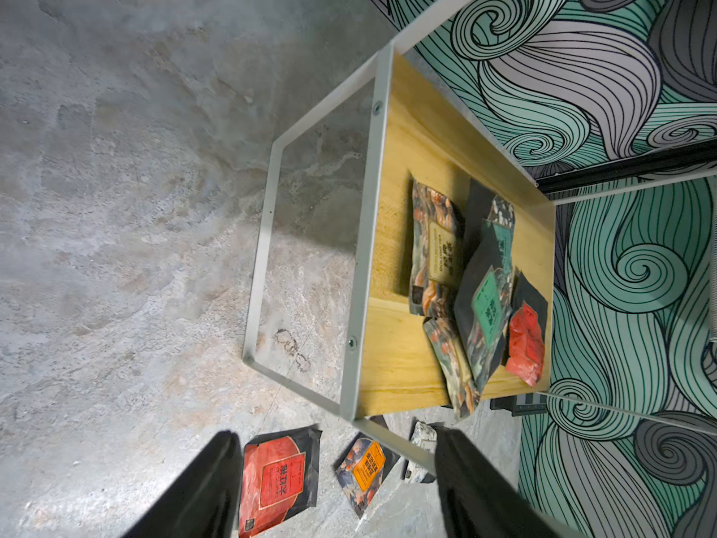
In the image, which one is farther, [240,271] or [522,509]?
[240,271]

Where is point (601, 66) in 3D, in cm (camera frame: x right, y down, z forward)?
(38.4, -30.2, 51.1)

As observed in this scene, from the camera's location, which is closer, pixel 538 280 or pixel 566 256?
pixel 538 280

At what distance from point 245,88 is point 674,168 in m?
0.861

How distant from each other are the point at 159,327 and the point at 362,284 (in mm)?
179

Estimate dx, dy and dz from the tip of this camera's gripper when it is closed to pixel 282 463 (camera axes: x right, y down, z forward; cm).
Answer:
(-7.1, 13.1, 20.0)

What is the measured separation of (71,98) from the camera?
0.653ft

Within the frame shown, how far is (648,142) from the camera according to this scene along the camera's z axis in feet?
2.185

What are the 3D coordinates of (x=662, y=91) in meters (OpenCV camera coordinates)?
(0.503, -0.277, 0.542)

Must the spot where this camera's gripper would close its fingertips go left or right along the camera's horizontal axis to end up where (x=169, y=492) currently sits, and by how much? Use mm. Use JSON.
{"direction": "left", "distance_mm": 37}

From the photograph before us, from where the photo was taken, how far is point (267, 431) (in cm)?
29.0

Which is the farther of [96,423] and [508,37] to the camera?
[508,37]

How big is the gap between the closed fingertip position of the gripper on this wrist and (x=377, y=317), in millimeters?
78

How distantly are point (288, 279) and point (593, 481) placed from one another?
30.96 inches

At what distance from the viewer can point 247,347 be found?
276 millimetres

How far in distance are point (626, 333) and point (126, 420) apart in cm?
87.7

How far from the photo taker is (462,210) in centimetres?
22.9

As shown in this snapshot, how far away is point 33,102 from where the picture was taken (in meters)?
0.186

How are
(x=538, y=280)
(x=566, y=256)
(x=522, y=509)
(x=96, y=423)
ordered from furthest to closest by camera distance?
(x=566, y=256) → (x=538, y=280) → (x=96, y=423) → (x=522, y=509)

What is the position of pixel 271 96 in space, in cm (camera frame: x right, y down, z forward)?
(-8.9, -16.4, 30.4)

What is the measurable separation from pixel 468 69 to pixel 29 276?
0.629 metres

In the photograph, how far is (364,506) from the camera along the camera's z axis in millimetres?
370

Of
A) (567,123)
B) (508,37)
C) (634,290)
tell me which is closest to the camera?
(508,37)

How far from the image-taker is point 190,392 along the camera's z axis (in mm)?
244

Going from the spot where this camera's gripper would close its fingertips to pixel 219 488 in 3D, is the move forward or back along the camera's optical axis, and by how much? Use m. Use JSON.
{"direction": "back", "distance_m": 0.019}

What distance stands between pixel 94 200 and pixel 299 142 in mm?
191

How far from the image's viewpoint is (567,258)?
780 millimetres
